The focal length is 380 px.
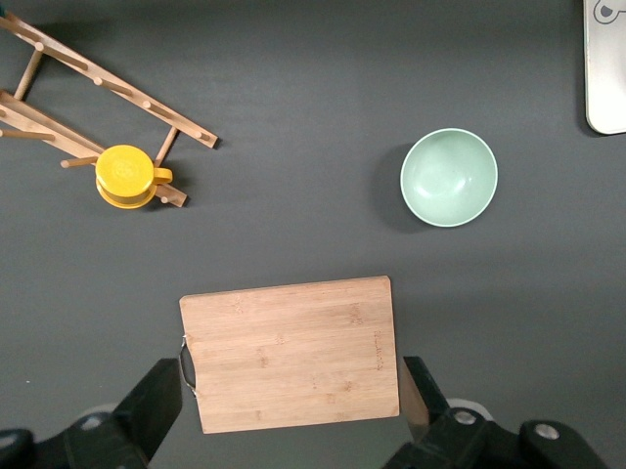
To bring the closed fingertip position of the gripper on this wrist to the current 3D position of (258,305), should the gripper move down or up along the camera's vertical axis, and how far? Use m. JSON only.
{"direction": "down", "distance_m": 0.042}

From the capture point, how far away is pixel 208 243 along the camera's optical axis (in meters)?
0.589

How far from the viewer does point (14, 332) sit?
0.611m

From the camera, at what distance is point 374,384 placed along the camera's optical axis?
61.3 centimetres

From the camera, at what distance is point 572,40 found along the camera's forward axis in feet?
1.775

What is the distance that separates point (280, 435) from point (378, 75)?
599 millimetres

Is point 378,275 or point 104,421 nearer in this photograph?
point 104,421

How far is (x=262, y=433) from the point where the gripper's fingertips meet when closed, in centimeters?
55.4

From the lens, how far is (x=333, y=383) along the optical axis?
61.3cm

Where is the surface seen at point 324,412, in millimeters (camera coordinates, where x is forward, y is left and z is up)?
(622, -14, -288)

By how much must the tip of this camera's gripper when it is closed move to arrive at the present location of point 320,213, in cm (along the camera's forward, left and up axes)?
(41.7, -1.7, 10.1)

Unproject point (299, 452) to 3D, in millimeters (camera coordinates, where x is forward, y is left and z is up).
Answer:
(648, 28, -369)

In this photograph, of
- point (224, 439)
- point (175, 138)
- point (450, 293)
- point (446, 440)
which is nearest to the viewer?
point (446, 440)

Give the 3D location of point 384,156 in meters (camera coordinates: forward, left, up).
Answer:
(0.568, -0.103, 0.123)

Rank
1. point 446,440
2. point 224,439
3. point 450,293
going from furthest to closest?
point 224,439, point 450,293, point 446,440

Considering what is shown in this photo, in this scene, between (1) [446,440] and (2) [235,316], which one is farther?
(2) [235,316]

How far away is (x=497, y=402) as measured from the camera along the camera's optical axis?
2.077ft

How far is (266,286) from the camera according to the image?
1.968ft

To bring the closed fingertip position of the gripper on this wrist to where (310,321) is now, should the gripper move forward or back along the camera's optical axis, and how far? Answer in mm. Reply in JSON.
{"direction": "forward", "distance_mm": 430}

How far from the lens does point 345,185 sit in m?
0.574

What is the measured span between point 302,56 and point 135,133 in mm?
271

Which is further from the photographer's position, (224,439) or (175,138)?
(224,439)

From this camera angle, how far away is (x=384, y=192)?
22.68 inches

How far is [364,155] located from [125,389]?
1.788 feet

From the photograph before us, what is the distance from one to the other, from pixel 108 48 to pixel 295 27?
272 mm

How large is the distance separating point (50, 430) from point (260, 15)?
75.2 centimetres

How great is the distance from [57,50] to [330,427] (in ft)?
2.207
